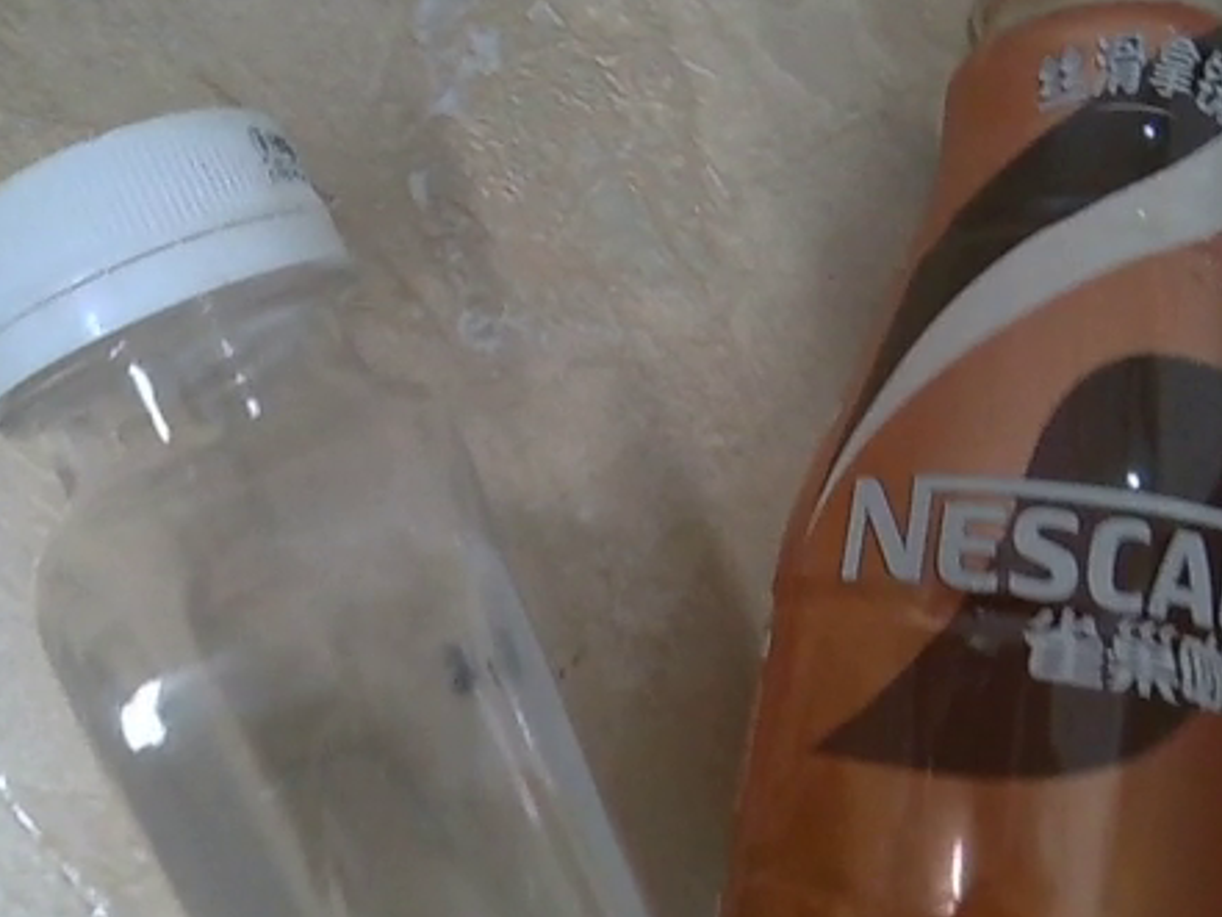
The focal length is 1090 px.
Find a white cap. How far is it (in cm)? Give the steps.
Pixel: (159, 214)
Endpoints: (89, 143), (157, 312)
Size in the image = √((157 − 89)² + (312 − 143)²) = 182 px
Real size ≈ 1.6 cm
Distance = focal length × real size ÷ size in the image = 1090 × 1.6 ÷ 182 = 9.6 cm
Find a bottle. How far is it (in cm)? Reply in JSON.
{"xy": [1021, 721], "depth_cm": 11.0}
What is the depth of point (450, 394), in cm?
15.4
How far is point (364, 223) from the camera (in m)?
0.150
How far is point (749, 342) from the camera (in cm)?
15.9
